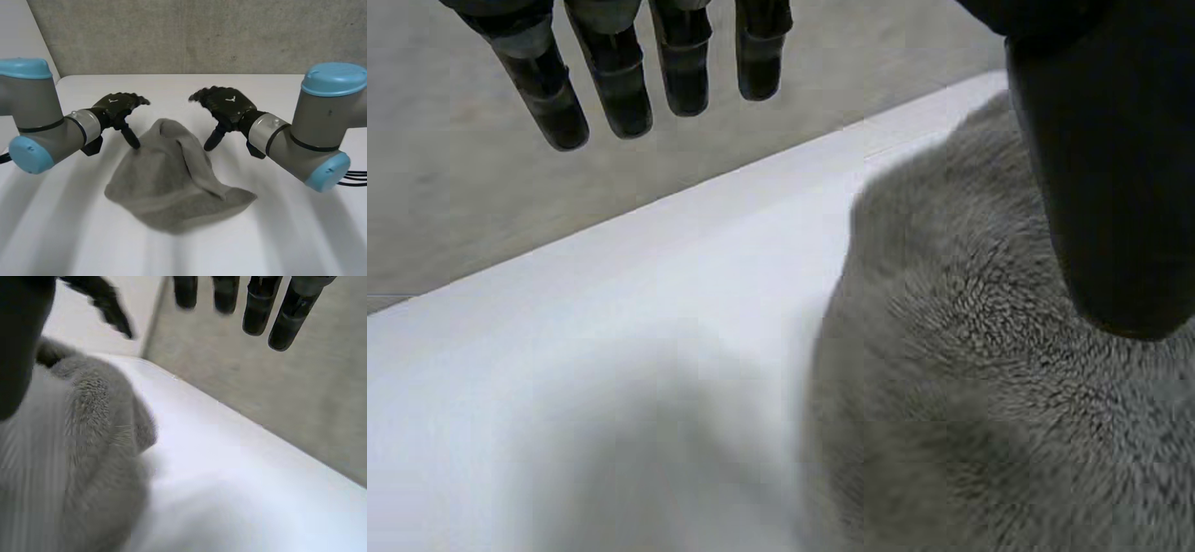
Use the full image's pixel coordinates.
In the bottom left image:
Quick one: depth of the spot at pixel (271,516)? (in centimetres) Around 37.9 cm
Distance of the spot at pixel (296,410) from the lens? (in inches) Around 23.6 in
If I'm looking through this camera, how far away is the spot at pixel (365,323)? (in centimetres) Around 50.8 cm
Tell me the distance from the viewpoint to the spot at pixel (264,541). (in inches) Around 13.3 in
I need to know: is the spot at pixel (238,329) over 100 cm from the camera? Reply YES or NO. NO
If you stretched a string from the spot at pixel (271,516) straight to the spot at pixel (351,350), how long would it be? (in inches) Around 14.2 in
